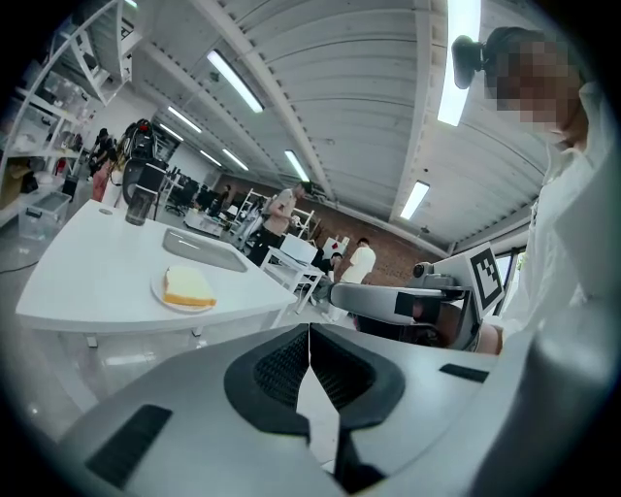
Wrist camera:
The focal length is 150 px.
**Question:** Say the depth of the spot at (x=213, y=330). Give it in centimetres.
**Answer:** 104.3 centimetres

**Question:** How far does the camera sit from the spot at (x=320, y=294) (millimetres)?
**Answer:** 2985 millimetres

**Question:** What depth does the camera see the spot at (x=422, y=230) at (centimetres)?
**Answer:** 263.7 centimetres

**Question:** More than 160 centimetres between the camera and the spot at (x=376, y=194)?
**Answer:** yes

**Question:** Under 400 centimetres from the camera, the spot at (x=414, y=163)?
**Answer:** yes

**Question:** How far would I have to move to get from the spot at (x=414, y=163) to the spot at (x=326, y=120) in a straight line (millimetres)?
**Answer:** 1560 millimetres

